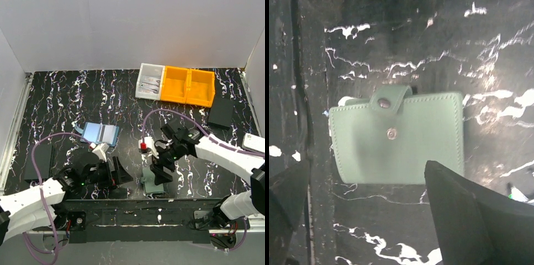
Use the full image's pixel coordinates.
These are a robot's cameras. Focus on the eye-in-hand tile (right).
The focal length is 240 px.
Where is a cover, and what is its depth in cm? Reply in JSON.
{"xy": [400, 146], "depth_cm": 19.3}
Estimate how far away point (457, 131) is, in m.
0.178
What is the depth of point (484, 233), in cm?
7.7
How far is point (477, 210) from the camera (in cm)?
8.1
